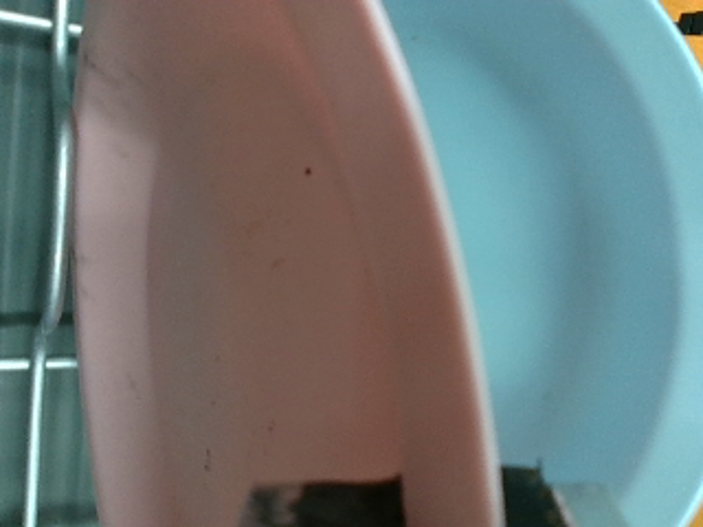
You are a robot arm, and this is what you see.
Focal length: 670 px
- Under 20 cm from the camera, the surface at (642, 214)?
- yes
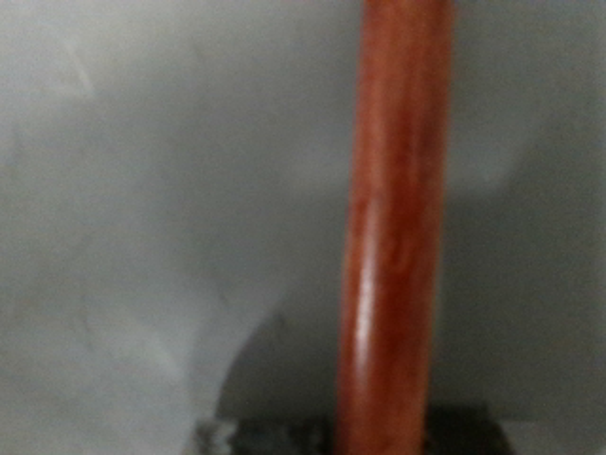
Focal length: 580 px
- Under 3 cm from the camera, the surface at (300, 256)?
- no
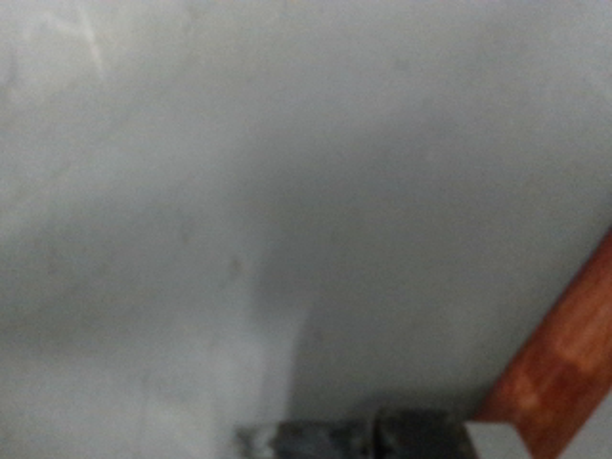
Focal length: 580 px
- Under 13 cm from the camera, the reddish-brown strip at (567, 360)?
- yes
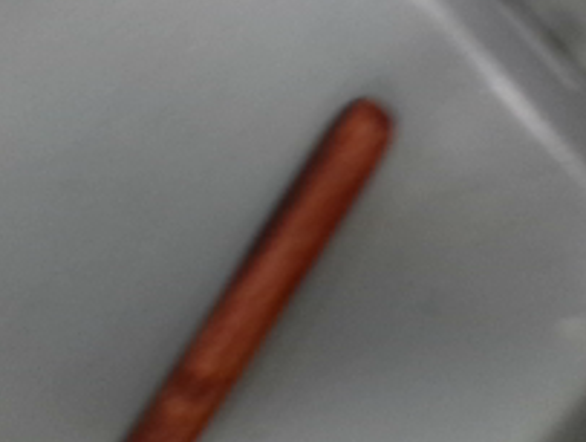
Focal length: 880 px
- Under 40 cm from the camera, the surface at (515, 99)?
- yes
